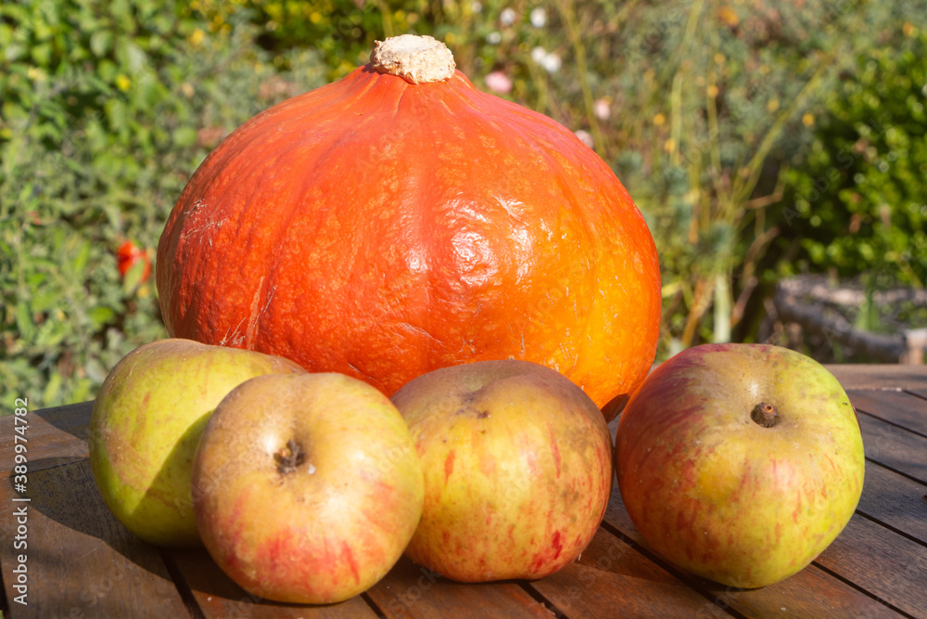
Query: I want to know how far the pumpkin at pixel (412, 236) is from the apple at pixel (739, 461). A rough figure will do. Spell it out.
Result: Fourteen centimetres
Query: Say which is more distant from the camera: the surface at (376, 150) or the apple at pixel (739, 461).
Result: The surface at (376, 150)
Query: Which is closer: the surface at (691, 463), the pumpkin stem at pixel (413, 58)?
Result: The surface at (691, 463)
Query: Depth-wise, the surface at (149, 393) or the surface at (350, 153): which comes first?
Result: The surface at (149, 393)
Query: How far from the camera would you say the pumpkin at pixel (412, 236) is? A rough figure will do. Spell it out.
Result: Forty-five centimetres
